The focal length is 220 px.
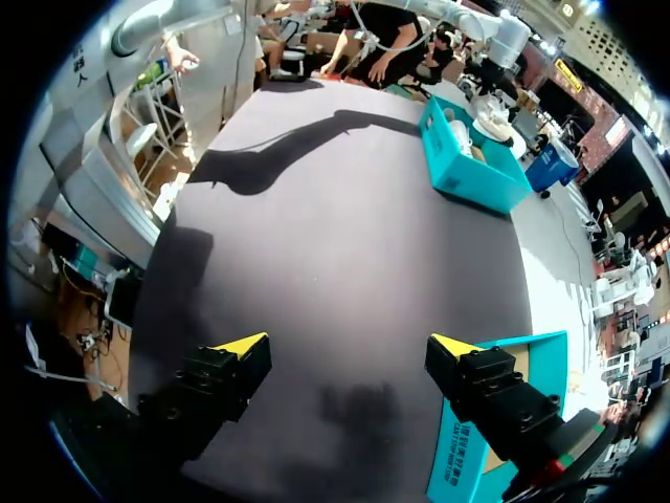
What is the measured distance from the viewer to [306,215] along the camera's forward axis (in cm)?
44.3

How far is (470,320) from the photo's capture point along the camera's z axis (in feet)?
1.378

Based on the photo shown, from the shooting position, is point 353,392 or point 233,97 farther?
point 233,97

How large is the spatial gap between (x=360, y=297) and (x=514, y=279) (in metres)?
0.456

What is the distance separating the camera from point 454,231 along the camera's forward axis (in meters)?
0.509

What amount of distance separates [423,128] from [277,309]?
2.364ft

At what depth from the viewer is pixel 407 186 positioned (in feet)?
1.761

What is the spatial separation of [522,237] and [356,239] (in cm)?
59.2

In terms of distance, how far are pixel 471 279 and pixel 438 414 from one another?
1.021 ft

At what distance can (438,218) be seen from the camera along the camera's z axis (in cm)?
51.3

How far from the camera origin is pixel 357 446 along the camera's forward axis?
0.281 m

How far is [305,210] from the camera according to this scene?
1.468 feet

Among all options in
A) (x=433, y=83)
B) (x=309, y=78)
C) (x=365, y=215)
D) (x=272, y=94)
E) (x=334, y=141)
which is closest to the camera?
(x=365, y=215)

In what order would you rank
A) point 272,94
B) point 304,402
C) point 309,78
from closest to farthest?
1. point 304,402
2. point 272,94
3. point 309,78

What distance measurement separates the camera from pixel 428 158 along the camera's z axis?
0.595m

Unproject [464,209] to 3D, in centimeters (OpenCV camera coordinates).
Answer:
(32.2, -13.6, 55.3)

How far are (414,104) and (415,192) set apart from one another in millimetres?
592

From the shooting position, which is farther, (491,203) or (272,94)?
(272,94)

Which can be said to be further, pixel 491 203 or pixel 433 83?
pixel 433 83

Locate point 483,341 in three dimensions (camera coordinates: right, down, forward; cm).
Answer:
(29.9, 18.7, 40.5)

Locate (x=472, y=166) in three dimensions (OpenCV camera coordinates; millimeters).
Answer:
(304, -227, 453)

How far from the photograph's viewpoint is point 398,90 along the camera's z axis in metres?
1.717

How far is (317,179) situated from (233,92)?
84.0 cm
